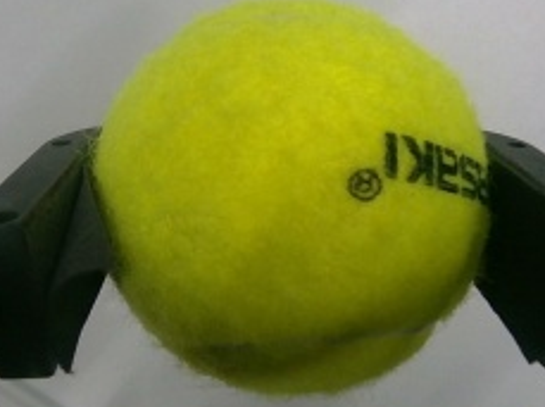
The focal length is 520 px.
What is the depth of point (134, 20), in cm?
16.8
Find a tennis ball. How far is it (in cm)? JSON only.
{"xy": [289, 163], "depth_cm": 7.7}
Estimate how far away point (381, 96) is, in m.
0.08
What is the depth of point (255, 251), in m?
0.08
